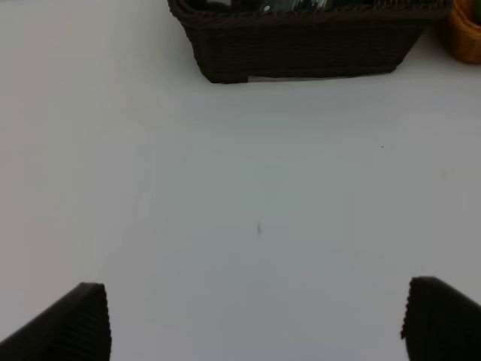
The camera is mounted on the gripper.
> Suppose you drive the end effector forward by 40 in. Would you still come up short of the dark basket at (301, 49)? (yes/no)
No.
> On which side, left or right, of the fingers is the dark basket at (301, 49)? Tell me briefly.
For alignment with the dark basket at (301, 49), the direction of travel is right.
